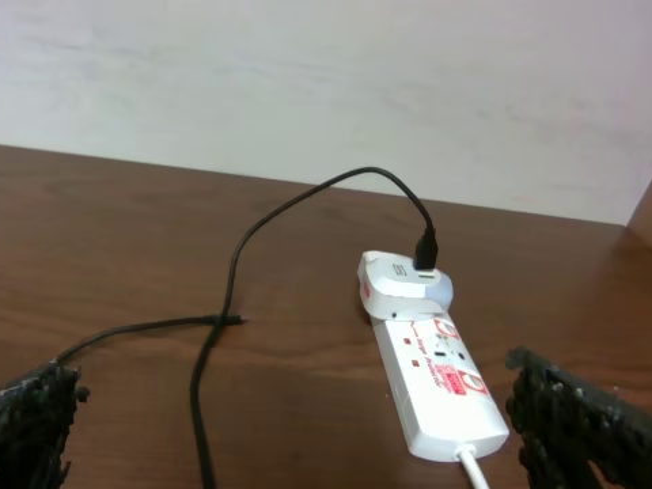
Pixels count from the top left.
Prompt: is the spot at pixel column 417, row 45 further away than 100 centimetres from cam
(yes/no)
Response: No

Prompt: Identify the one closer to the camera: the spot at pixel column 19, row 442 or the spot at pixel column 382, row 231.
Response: The spot at pixel column 19, row 442

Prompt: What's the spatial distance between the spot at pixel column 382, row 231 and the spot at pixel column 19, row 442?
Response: 46.9 centimetres

